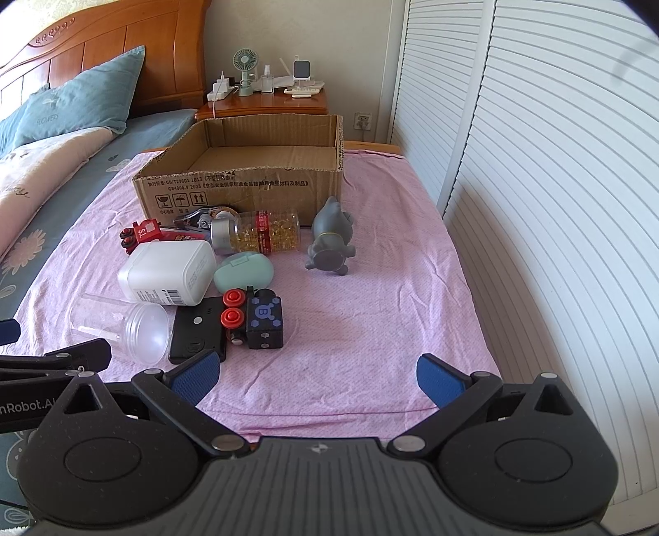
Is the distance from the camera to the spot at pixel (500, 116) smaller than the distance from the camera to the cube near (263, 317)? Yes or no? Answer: No.
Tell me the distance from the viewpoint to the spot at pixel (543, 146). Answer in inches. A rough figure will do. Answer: 14 in.
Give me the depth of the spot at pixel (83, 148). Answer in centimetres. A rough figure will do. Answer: 68 cm.
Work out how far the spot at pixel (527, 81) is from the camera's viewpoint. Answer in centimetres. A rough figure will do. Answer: 35 cm.
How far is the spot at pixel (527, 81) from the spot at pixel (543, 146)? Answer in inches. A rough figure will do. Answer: 5 in.
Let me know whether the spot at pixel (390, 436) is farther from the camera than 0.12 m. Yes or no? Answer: Yes.
